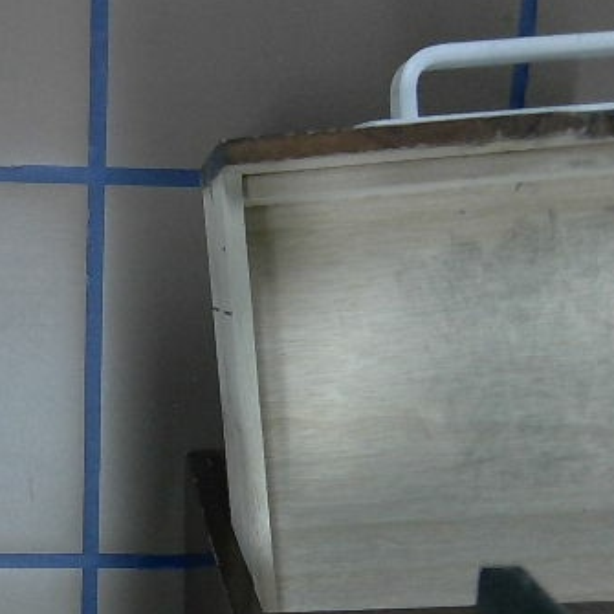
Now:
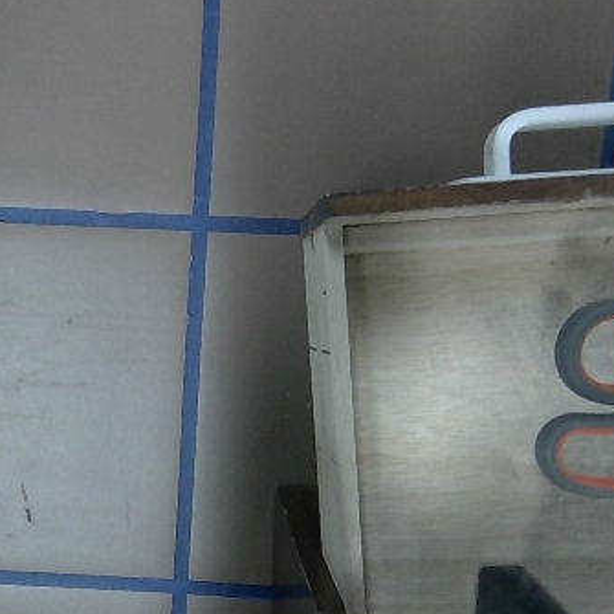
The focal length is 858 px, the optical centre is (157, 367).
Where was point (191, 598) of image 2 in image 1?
[101, 572]
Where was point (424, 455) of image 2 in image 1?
[334, 417]
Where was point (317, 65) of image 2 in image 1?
[216, 1]
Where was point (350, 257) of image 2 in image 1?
[252, 209]
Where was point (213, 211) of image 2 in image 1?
[110, 162]
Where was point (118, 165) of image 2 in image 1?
[4, 113]
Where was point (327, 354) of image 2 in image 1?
[228, 315]
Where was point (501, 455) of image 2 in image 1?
[412, 414]
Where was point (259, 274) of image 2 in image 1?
[161, 229]
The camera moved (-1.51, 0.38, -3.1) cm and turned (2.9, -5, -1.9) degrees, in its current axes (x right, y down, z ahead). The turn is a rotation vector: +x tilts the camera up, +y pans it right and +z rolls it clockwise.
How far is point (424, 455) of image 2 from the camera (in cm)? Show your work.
Same point in image 1: (334, 417)
Lens distortion: small
Without the rotation = (334, 417) rotated by (-2.9, 5, 1.9) degrees = (412, 470)
Shift in y = 470 - 455 = 15 px
Pixels from centre = 470 - 367 = 103 px
Depth = (focal length * move down - pixels from centre * move ahead) / shift = (858 * 0.38 - 103 * (-3.1)) / 15 = (326.04 - (-319.3)) / 15 = 645.34 / 15 = 43.0 cm
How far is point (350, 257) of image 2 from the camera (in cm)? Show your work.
Same point in image 1: (252, 209)
Lens distortion: small
Without the rotation = (252, 209) rotated by (-2.9, 5, 1.9) degrees = (332, 256)
Shift in x = 332 - 350 = -18 px
Pixels from centre = 332 - 157 = 175 px
Depth = (focal length * move right - pixels from centre * move ahead) / shift = (858 * (-1.51) - 175 * (-3.1)) / (-18) = (-1295.58 - (-542.5)) / (-18) = -753.08 / (-18) = 41.8 cm
